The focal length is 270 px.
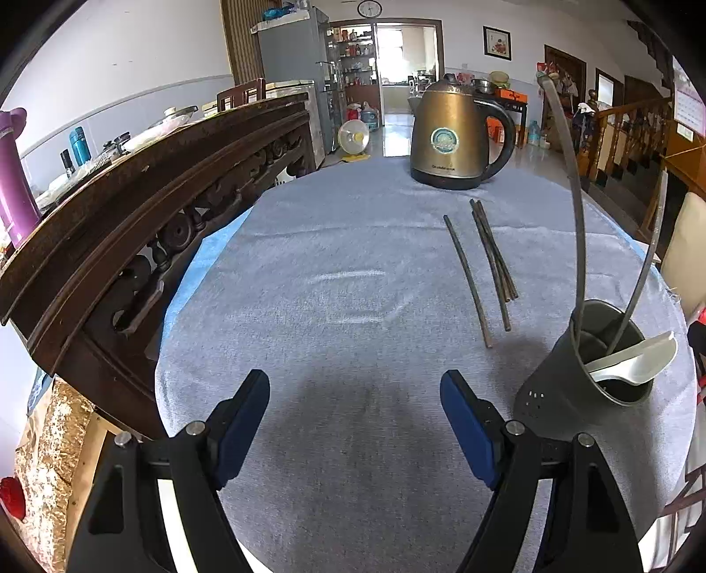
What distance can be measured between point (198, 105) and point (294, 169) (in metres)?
1.418

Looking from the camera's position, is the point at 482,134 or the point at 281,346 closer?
the point at 281,346

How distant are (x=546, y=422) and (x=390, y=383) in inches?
5.17

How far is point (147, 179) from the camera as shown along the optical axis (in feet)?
0.823

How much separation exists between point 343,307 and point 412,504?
0.199 m

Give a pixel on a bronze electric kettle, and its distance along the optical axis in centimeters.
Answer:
[455,137], 39.6 centimeters

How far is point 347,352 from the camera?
0.244 metres

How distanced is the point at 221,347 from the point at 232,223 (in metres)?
0.274

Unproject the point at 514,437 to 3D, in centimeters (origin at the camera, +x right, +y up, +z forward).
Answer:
(4.9, -4.1, 6.4)

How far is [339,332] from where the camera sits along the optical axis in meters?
0.261

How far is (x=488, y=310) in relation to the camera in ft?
0.855

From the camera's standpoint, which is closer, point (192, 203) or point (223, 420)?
point (223, 420)

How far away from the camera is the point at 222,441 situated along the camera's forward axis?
6.6 centimetres

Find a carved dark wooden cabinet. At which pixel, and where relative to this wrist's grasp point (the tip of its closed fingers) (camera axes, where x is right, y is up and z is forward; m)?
[146,194], offset (-0.270, 0.177, 0.127)

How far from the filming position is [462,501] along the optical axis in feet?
0.471

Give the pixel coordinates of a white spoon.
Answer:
(636, 364)

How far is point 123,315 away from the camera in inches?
9.85

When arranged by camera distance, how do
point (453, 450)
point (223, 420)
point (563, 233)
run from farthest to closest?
point (563, 233)
point (453, 450)
point (223, 420)

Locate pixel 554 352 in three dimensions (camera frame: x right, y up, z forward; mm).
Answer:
(132, -33, 139)

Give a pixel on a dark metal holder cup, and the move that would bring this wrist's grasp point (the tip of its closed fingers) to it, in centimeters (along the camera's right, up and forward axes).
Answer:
(561, 375), offset (12.4, -0.8, -0.9)

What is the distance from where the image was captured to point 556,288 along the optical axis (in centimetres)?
27.2
